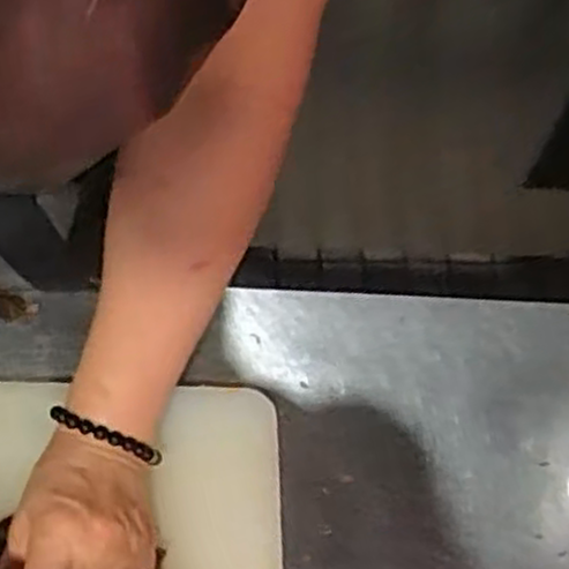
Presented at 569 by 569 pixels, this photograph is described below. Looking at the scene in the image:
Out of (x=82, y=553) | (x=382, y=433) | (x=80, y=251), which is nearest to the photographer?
(x=82, y=553)

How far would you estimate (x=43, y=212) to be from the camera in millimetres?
473

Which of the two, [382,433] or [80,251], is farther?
[382,433]

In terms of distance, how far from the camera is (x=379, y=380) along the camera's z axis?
1.933ft

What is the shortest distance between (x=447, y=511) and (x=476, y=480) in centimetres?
2.9

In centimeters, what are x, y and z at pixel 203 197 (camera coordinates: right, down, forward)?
(-3.6, -3.7, 40.0)

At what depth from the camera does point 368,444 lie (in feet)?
1.842

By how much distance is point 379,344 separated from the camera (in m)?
0.603

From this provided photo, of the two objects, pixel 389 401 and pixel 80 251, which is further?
pixel 389 401

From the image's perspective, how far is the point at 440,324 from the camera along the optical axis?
615mm

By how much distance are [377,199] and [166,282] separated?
1240 millimetres

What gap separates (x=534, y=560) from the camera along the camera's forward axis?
533 millimetres

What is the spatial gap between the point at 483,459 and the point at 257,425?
152mm

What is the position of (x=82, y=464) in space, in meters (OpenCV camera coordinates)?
(-0.102, 0.091, 0.435)

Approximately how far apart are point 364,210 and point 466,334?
1048 millimetres

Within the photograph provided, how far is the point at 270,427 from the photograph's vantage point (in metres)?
0.526

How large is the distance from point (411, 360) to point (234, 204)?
0.237 metres

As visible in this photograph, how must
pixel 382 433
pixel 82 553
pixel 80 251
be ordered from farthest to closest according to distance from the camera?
pixel 382 433 > pixel 80 251 > pixel 82 553

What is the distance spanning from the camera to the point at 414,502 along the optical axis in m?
0.548

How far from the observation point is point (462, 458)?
0.571m

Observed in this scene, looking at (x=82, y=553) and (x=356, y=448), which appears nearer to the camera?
(x=82, y=553)

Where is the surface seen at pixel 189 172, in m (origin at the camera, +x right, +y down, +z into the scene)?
(-0.042, -0.048, 0.396)

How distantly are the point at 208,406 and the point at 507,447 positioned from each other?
0.201 m
